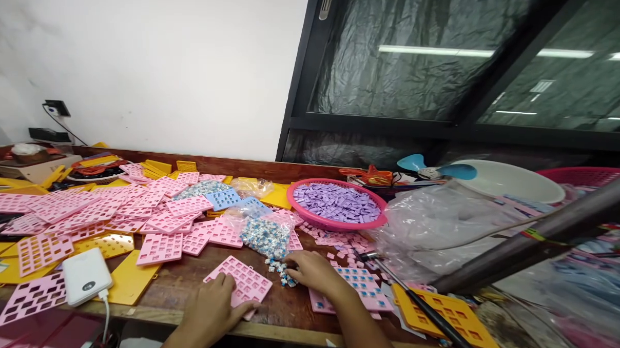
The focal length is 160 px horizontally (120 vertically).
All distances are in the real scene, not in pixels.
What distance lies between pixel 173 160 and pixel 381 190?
1.019 meters

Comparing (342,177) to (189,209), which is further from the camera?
(342,177)

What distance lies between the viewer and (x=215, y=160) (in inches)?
29.04

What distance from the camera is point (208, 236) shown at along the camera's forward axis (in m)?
0.433

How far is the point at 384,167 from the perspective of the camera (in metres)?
1.066

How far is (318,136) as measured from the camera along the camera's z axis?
995 millimetres

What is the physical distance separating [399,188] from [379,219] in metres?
0.281

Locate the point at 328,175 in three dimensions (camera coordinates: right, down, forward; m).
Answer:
(0.080, 0.009, 0.898)

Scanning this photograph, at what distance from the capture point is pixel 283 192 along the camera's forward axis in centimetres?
74.3

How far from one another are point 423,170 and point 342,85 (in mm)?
630

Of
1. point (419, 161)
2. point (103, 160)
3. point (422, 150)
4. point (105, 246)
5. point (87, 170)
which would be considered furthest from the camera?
point (422, 150)

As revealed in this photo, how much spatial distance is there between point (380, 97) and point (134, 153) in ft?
4.133

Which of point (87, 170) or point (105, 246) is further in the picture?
point (87, 170)

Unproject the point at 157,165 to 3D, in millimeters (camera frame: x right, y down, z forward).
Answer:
(-805, -66, 673)

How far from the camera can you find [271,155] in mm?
1018

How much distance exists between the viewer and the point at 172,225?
15.14 inches

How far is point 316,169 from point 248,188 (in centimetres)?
34.9

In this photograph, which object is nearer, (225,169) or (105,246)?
(105,246)

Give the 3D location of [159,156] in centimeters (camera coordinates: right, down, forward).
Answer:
(-78.5, -13.1, 66.8)

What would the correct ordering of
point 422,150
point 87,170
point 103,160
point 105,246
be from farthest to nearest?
point 422,150
point 103,160
point 87,170
point 105,246

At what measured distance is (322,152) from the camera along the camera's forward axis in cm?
100.4

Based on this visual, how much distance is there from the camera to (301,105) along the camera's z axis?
2.470ft

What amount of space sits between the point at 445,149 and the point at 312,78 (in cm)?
82.4
